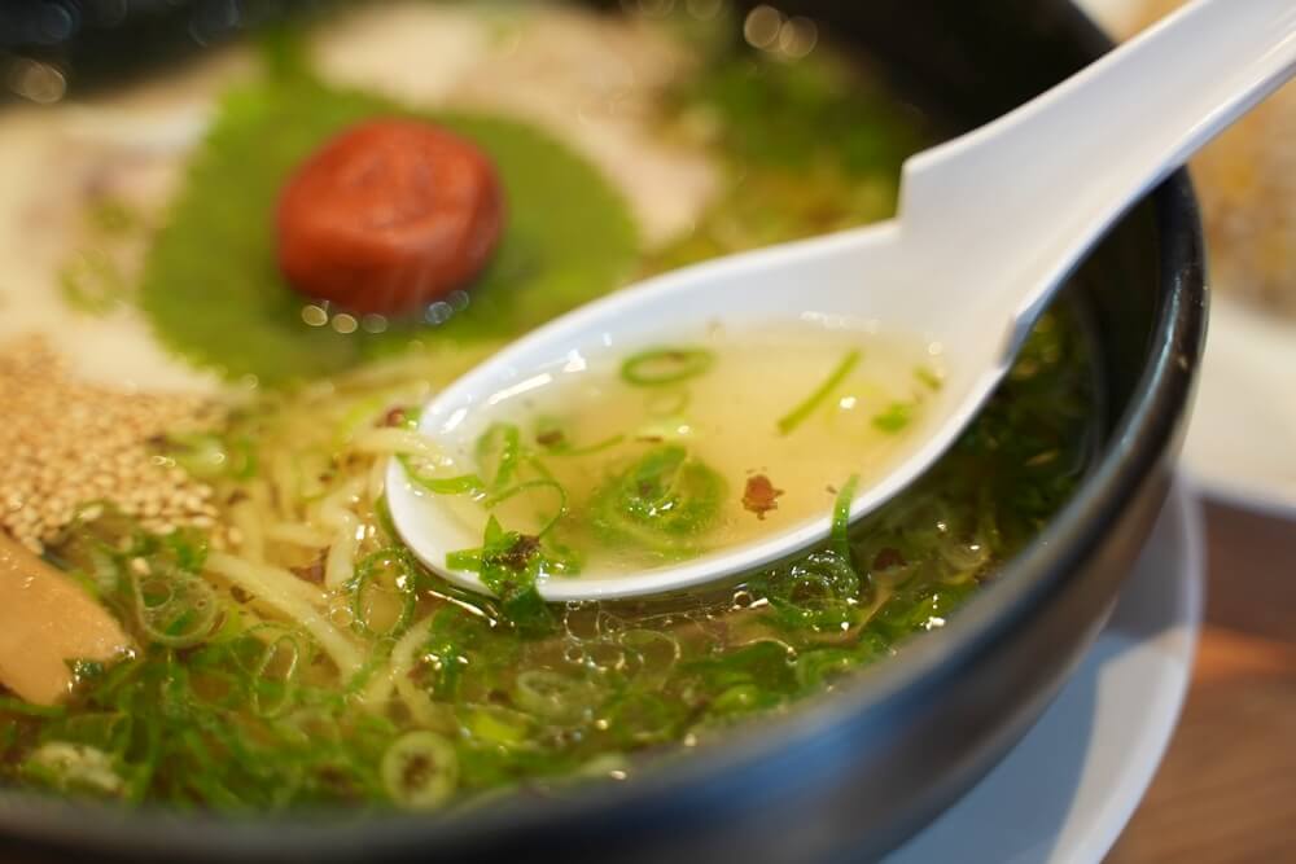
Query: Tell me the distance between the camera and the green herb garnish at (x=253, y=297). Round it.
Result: 25 centimetres
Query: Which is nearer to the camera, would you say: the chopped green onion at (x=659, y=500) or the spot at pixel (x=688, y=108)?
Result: the chopped green onion at (x=659, y=500)
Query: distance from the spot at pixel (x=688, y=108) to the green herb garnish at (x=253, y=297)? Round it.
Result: 8 centimetres
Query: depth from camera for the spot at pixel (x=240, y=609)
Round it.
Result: 20 centimetres
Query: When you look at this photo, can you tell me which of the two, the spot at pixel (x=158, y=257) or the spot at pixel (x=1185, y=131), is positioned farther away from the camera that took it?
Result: the spot at pixel (x=158, y=257)
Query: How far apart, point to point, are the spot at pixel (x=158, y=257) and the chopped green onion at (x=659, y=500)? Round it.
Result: 9 centimetres
